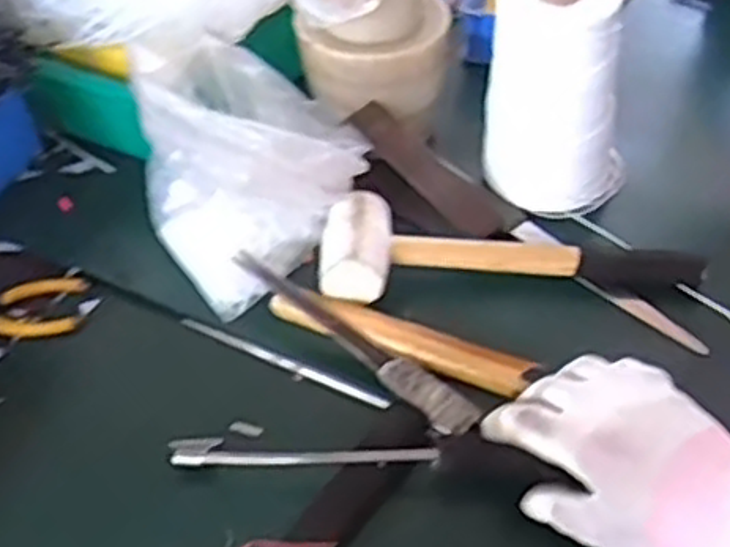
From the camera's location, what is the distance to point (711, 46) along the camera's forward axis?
0.90 meters

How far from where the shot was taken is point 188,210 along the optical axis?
0.66 metres

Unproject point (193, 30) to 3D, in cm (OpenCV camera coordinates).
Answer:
(-12.2, -17.6, 70.3)

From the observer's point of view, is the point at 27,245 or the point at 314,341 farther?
the point at 27,245

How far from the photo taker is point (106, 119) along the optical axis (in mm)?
758

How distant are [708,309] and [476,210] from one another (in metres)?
0.18

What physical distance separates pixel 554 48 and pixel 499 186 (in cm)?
11.7

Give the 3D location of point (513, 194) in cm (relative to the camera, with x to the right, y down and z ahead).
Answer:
(11.3, -6.0, 70.5)

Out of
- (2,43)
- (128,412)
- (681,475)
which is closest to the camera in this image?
(681,475)

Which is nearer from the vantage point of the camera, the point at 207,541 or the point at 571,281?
the point at 207,541

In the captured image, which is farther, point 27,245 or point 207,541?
point 27,245

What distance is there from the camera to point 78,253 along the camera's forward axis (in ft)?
2.30

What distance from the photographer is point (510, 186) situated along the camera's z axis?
0.70 metres

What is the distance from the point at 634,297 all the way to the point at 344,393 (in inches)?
8.24

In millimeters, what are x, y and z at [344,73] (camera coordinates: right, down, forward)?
(-14, -147, 695)

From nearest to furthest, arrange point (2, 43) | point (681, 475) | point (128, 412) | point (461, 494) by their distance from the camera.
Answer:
point (681, 475) → point (461, 494) → point (128, 412) → point (2, 43)

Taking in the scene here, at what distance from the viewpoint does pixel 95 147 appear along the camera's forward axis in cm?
78.3

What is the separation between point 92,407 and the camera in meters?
0.62

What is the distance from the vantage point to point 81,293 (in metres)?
0.68

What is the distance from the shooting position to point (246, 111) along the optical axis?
2.308ft

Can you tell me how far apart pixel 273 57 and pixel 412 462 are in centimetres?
35.1

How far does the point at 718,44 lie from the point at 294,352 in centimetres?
55.9

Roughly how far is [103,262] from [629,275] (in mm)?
371
